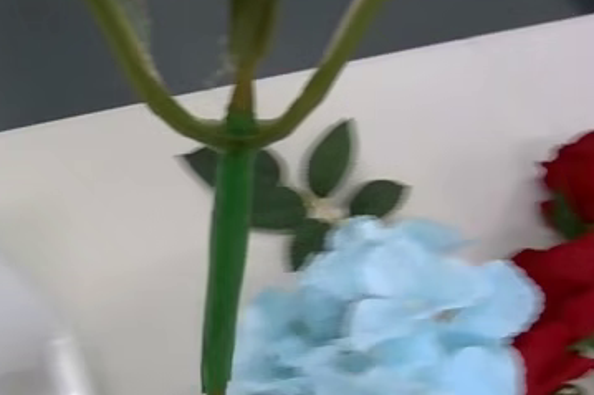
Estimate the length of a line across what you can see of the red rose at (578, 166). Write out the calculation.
Physical span ≈ 5.4 cm
Endpoints: (578, 139), (578, 217)
Apparent span = 217 - 139 = 78 px
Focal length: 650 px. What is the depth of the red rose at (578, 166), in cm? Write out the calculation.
Depth = focal length · physical span / apparent span = 650 · 5.4 / 78 = 45.0 cm
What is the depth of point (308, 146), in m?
0.493
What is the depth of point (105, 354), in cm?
38.1
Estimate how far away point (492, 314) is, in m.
0.294
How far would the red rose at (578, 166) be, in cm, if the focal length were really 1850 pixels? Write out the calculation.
Depth = focal length · physical span / apparent span = 1850 · 5.4 / 78 = 128.1 cm
